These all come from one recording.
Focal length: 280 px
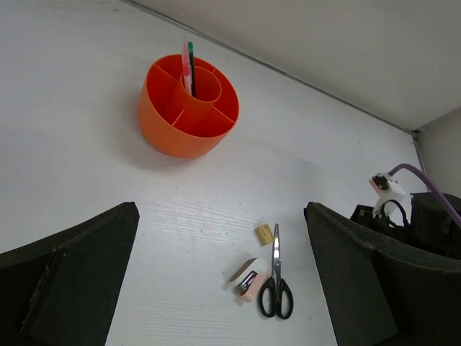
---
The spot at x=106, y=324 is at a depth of 0.114 meters.
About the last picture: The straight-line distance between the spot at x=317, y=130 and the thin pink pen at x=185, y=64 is 0.401 meters.
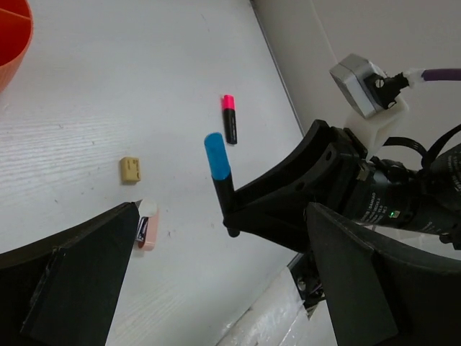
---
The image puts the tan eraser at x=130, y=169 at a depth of 0.382 meters.
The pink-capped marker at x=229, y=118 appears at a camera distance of 0.573 meters.
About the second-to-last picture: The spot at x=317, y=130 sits 0.676 meters from the camera.
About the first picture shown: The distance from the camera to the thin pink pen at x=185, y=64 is 0.379 meters.
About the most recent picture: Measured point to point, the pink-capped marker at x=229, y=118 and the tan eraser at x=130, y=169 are 0.256 meters apart.
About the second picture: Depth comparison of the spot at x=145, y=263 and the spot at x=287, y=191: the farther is the spot at x=145, y=263.
